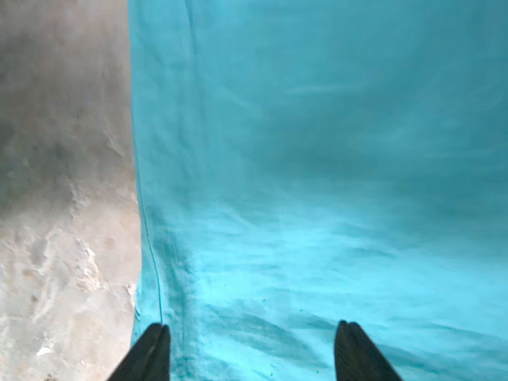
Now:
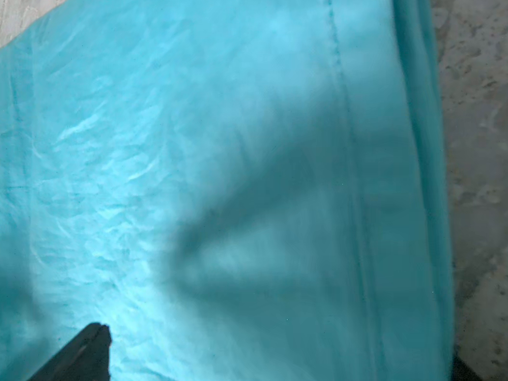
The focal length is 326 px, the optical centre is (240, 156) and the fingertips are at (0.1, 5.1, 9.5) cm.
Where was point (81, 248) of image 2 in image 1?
[309, 212]
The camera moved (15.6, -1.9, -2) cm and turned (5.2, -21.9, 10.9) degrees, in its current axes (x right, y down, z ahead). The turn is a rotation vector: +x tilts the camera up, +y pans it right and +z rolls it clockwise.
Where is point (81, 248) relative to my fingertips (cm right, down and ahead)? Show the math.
In image 1: (309, 212)
Lens distortion: small
With the camera's turn undone = (309, 212) rotated by (-5.2, 21.9, -10.9) degrees = (477, 226)
Parallax in x = 477 − 81 = 396 px
Pixels from centre = 477 − 240 = 237 px
Depth = (focal length × move right − pixels from centre × move ahead) ÷ parallax = (326 × 15.6 − 237 × (-2)) ÷ 396 = (5085.6 − (-474)) ÷ 396 = 5559.6 ÷ 396 = 14.0 cm
Right of the camera ≈ -6.9 cm
Down from the camera ≈ 3.7 cm
Offset = (right, down, depth) − fingertips = (-6.9, 3.7, 14.0) − (0.1, 5.1, 9.5) = (-7.0, -1.4, 4.5) cm
If I closed now, would that point be between the fingertips? no
